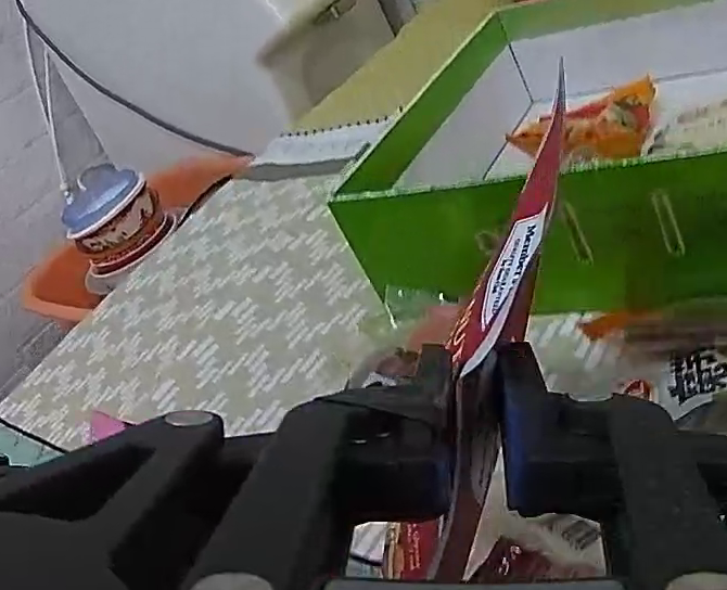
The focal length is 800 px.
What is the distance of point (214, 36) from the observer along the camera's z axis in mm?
816

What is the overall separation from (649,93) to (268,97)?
501 millimetres

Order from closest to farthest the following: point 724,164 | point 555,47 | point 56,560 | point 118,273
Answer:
point 56,560 < point 724,164 < point 555,47 < point 118,273

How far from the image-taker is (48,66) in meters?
1.08

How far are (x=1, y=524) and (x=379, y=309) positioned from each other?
33.5 centimetres

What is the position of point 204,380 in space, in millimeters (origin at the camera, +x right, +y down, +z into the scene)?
(-84, 46, 422)

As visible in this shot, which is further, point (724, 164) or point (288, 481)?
point (724, 164)

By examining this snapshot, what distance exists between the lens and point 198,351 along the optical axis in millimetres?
446

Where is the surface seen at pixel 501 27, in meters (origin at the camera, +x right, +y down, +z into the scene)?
(0.085, -0.166, 0.479)

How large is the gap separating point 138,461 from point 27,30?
3.818ft

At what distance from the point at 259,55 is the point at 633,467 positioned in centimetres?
77.9

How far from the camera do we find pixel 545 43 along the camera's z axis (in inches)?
18.59

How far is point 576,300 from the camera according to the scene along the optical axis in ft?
1.05

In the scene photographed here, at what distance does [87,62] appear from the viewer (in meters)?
0.98

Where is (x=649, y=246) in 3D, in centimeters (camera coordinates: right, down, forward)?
(10.4, -1.6, 28.3)

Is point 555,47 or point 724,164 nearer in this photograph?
point 724,164

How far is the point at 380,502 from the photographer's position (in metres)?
0.10

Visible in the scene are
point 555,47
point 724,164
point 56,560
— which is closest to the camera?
point 56,560

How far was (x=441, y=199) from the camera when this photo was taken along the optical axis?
1.036ft

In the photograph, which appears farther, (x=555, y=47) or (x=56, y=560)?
(x=555, y=47)

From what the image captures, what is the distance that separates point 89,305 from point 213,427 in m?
0.87

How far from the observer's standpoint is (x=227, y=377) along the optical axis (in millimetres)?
413

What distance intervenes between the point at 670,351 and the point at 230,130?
729mm
